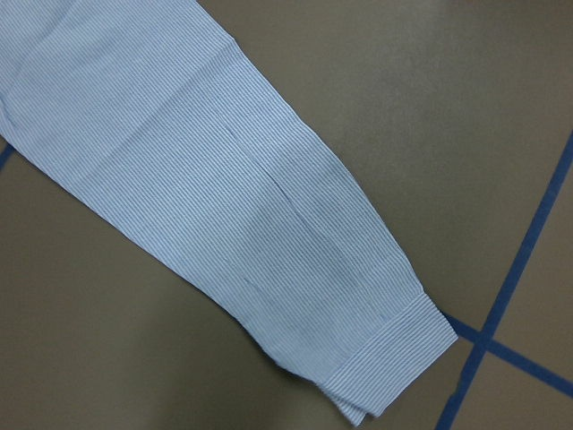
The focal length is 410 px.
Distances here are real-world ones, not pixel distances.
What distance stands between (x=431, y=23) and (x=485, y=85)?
7.1 centimetres

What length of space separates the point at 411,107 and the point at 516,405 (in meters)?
0.24

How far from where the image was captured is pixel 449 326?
0.31 m

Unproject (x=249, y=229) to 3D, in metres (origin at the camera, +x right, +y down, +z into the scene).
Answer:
(-0.030, 0.013, 0.323)

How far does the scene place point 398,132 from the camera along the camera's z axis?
340 millimetres

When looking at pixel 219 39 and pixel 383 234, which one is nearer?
pixel 383 234

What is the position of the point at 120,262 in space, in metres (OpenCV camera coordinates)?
(-0.129, 0.038, 0.320)

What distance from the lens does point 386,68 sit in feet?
1.15

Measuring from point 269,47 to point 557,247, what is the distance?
284mm

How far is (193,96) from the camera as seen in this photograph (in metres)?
0.34

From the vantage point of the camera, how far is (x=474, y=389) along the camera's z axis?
12.12 inches

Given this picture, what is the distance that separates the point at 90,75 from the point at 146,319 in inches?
8.00

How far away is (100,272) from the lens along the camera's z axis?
1.046ft

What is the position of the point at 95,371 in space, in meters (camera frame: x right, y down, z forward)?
(-0.143, 0.117, 0.307)

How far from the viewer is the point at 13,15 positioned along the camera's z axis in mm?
353

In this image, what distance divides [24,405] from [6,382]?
0.071ft

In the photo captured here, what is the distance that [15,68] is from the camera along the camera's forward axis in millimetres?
344

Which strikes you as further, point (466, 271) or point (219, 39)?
point (219, 39)

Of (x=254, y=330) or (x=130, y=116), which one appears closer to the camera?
(x=254, y=330)

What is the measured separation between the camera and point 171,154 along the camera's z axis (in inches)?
13.11

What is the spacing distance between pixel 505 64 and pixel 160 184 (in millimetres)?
304
